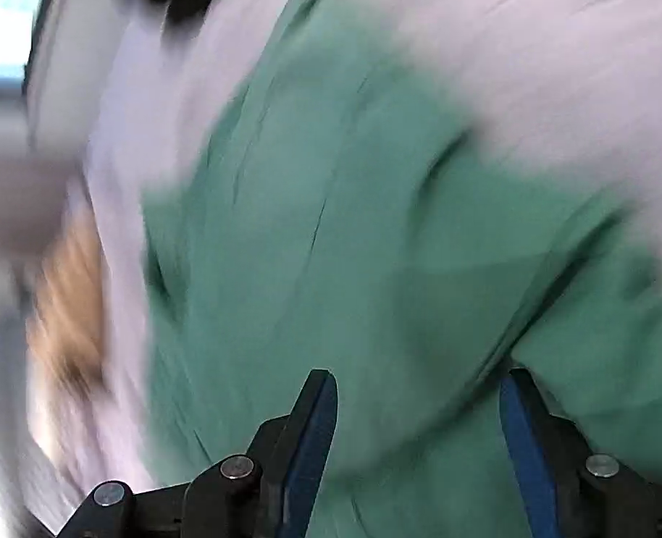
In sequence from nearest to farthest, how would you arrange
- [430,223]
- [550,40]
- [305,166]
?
[550,40] < [430,223] < [305,166]

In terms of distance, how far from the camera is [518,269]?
0.111 m

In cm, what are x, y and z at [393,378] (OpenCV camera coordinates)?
(2.1, 3.8, 15.0)

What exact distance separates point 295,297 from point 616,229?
5.57 inches

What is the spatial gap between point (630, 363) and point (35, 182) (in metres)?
2.130

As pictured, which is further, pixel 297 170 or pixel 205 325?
pixel 205 325

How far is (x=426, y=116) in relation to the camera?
0.145 meters

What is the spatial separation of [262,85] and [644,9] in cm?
20.3

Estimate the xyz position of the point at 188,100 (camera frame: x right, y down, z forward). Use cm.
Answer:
(-14.7, -16.4, 40.9)

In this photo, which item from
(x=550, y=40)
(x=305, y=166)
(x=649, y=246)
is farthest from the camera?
(x=305, y=166)

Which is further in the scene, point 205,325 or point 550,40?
point 205,325

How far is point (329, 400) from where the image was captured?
0.116 meters

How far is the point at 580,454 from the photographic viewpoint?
0.073 meters

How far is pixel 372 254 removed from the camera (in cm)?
16.1

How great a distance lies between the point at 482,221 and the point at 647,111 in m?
0.057

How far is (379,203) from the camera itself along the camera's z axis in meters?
0.159

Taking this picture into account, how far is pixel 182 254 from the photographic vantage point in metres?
0.327

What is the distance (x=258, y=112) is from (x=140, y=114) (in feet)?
1.602

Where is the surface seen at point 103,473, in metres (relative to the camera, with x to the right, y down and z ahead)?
(-0.566, 0.475, 0.895)

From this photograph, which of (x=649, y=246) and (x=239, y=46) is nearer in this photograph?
(x=649, y=246)

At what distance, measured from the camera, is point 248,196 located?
24.4 centimetres

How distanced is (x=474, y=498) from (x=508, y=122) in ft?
0.392

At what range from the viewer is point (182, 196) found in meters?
0.329
